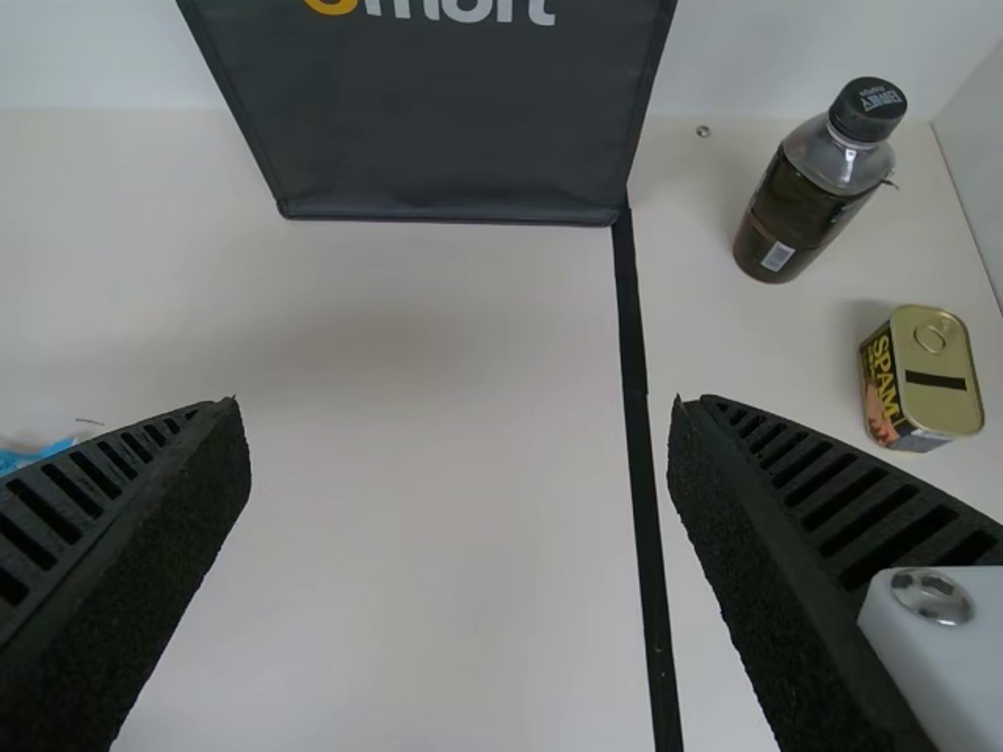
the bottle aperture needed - 7.1 cm.
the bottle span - 16.5 cm.
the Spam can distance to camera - 43.5 cm.
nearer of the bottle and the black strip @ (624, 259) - The bottle.
